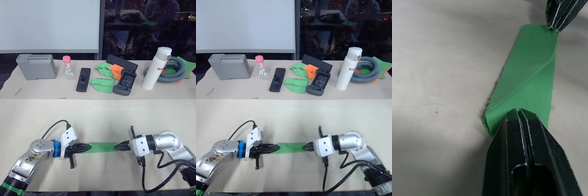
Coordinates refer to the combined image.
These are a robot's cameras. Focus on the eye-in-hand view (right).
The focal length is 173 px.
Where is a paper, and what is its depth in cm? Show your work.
Position in the image: (528, 73)
Endpoints: (498, 78), (552, 85)
Span in the image = √((552 − 498)² + (85 − 78)²) = 54 px
Physical span ≈ 4.0 cm
Distance from the camera = focal length × physical span ÷ span in the image = 173 × 4.0 ÷ 54 = 12.8 cm
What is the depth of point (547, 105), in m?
0.11
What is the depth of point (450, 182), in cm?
7.7
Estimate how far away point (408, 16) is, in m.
0.13
